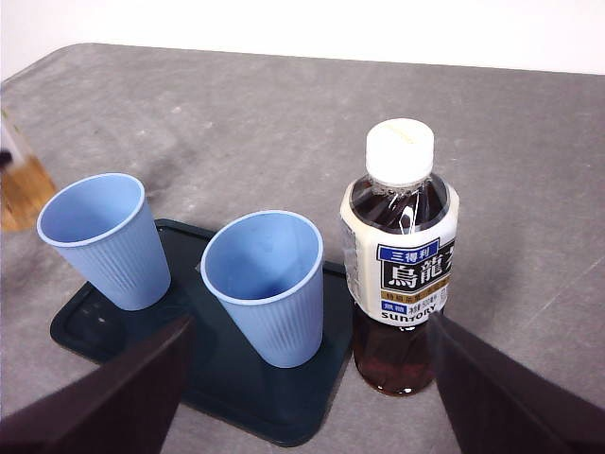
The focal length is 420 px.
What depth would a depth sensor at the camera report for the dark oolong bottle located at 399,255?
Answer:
about 20.6 centimetres
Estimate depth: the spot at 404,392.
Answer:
about 31.1 centimetres
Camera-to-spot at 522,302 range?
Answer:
about 35.8 centimetres
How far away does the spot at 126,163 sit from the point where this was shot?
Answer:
about 57.2 centimetres
